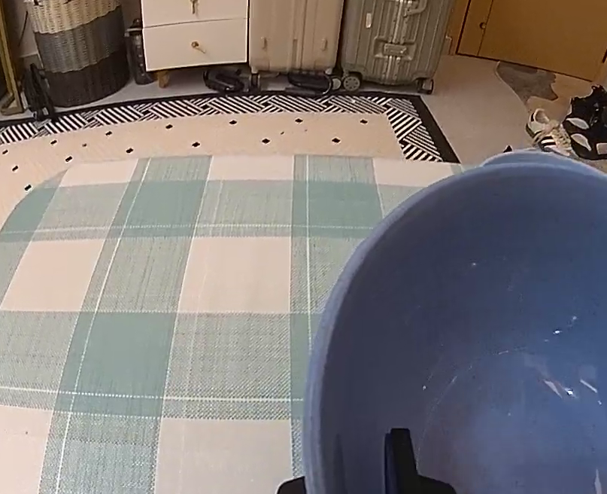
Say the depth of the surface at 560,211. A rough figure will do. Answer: 0.16 meters
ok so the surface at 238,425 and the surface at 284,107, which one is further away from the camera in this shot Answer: the surface at 284,107
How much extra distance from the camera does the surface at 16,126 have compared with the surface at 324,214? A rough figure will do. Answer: 1.24 meters
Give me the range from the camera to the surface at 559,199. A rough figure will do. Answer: 0.16 meters
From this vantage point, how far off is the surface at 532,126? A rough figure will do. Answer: 1.75 meters
